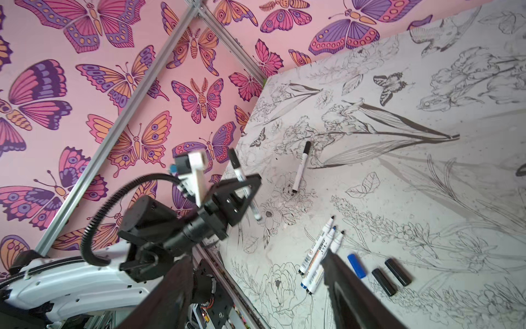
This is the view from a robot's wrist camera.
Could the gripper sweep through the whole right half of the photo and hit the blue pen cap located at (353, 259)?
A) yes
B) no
A

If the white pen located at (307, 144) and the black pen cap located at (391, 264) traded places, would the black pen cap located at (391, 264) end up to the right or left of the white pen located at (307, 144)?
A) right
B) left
B

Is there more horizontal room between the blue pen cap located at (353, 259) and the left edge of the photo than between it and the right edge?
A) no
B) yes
B

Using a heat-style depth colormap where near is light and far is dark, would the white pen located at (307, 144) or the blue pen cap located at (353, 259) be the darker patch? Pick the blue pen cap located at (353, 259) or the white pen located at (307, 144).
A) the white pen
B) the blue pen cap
A

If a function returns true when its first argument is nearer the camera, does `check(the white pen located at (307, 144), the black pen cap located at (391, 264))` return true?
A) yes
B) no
B

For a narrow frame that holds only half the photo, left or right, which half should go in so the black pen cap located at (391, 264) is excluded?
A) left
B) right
A

